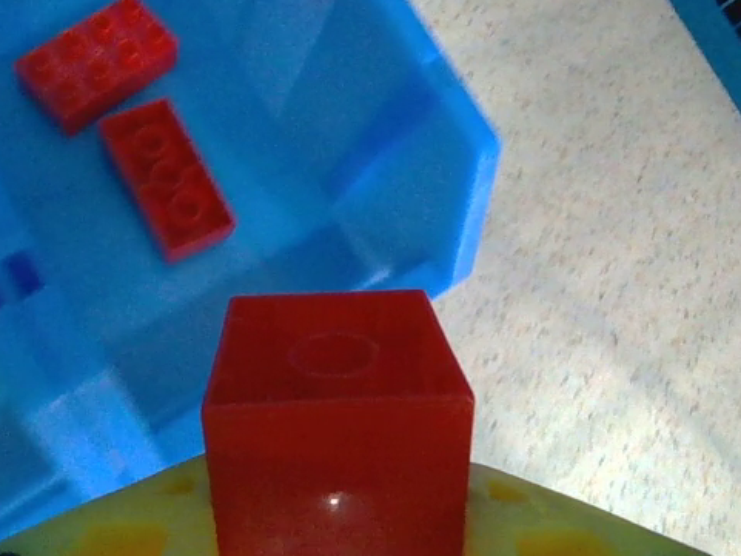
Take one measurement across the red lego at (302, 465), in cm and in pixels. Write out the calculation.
Physical size ≈ 3.1 cm
Edges: (209, 469), (467, 460)
Size in pixels = √((467 − 209)² + (469 − 460)²) = 258 px
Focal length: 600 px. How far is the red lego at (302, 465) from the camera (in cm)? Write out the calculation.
Depth = focal length × physical size ÷ size in pixels = 600 × 3.1 ÷ 258 = 7.2 cm
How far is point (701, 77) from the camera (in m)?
0.41
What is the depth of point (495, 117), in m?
0.35
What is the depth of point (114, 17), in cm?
26.2
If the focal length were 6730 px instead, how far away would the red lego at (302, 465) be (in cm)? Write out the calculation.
Depth = focal length × physical size ÷ size in pixels = 6730 × 3.1 ÷ 258 = 80.9 cm
